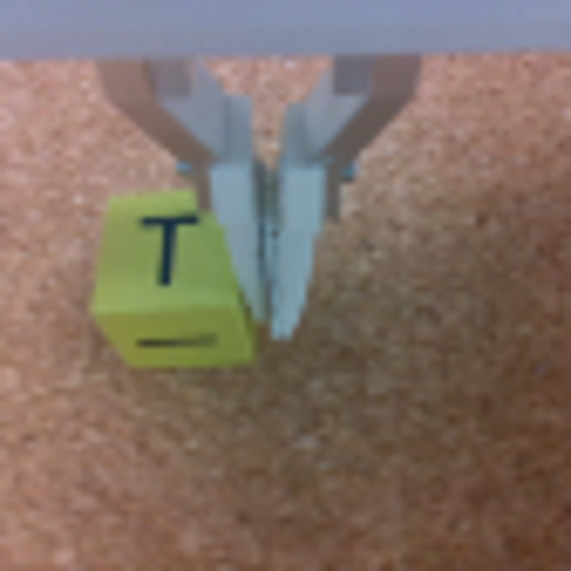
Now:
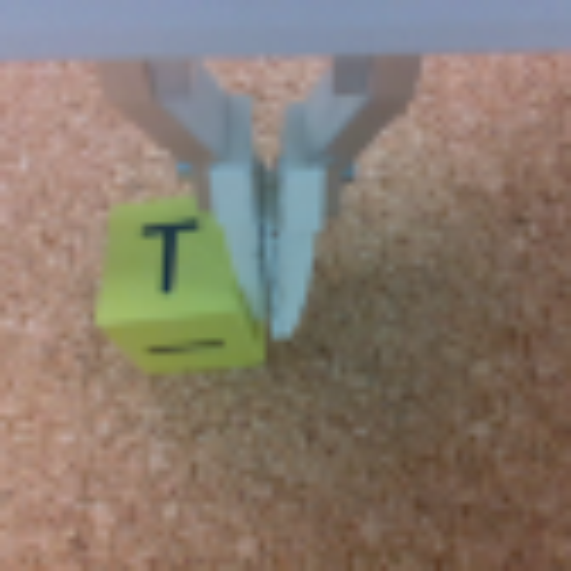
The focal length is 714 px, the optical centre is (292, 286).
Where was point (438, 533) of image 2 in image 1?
[250, 547]
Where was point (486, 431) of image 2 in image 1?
[309, 448]
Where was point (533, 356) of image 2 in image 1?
[362, 377]
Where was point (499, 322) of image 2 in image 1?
[335, 343]
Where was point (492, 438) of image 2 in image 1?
[314, 455]
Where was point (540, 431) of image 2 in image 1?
[359, 449]
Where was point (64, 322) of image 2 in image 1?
out of view
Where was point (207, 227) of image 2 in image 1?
moved
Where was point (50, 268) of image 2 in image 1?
out of view
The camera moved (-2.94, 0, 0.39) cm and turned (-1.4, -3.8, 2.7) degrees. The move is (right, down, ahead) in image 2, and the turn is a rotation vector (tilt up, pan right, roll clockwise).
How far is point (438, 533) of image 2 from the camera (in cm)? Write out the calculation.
Same point in image 1: (250, 547)
Lens distortion: small
Corrected for the turn = (250, 547) rotated by (1.4, 3.8, -2.7) degrees = (309, 528)
Shift in x = 309 - 438 = -129 px
Pixels from centre = 309 - 292 = 17 px
Depth = (focal length * move right - pixels from centre * move ahead) / shift = (714 * (-2.94) - 17 * 0.39) / (-129) = (-2099.16 - 6.63) / (-129) = -2105.79 / (-129) = 16.3 cm
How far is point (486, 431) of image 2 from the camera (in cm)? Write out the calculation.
Same point in image 1: (309, 448)
Lens distortion: small
Corrected for the turn = (309, 448) rotated by (1.4, 3.8, -2.7) degrees = (364, 428)
Shift in x = 364 - 486 = -122 px
Pixels from centre = 364 - 292 = 72 px
Depth = (focal length * move right - pixels from centre * move ahead) / shift = (714 * (-2.94) - 72 * 0.39) / (-122) = (-2099.16 - 28.08) / (-122) = -2127.24 / (-122) = 17.4 cm
